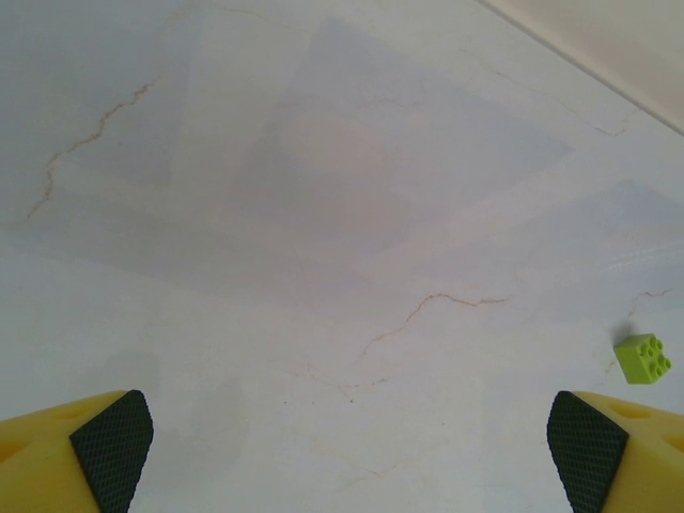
(1) Does the end effector need a leftward or rightward shift to align with the small lime-green brick? Use a full sentence.
Solution: In this image, the small lime-green brick sits on the gripper's right.
